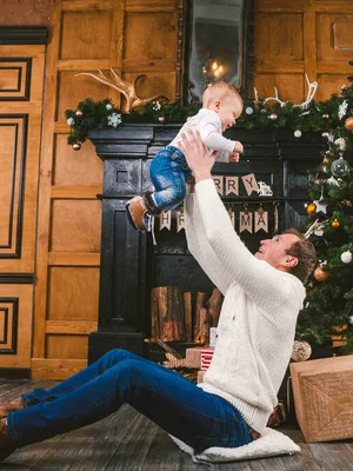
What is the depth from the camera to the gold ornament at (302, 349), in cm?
253.6
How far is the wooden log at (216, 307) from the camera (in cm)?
374.2
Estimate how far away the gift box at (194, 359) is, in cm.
302.3
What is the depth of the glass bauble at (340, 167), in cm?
282.2
